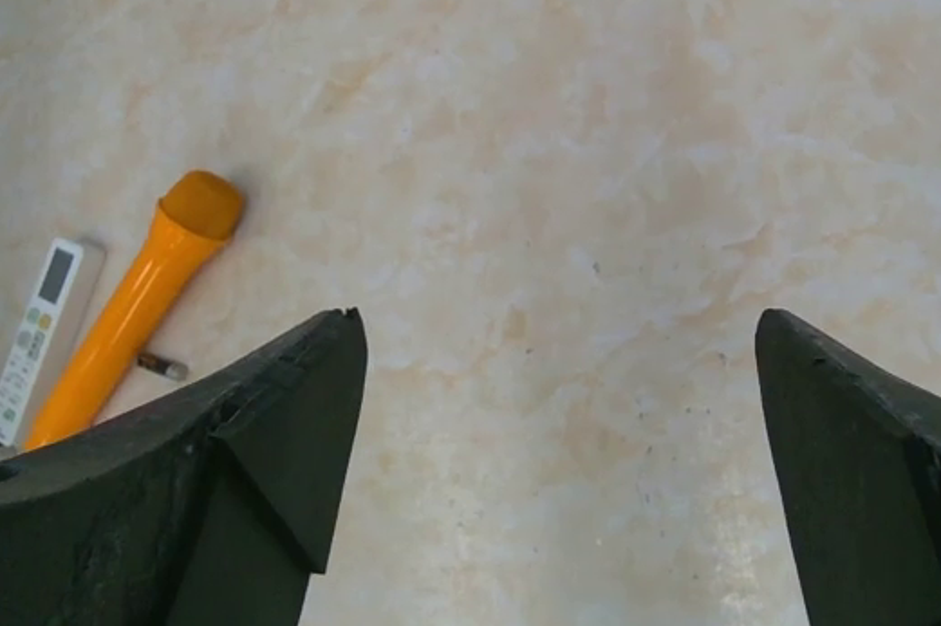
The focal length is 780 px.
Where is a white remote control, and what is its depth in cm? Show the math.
Location: (71, 266)
Edges: (5, 444), (81, 243)
Span in pixels = √((81 − 5)² + (444 − 243)²) = 215 px
True span ≈ 15.0 cm
Distance = focal length × true span ÷ span in pixels = 780 × 15.0 ÷ 215 = 54.4 cm
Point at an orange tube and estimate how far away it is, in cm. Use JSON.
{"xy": [199, 210], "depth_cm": 49.6}
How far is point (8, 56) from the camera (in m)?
0.664
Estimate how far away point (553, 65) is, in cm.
46.9
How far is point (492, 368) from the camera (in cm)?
44.4
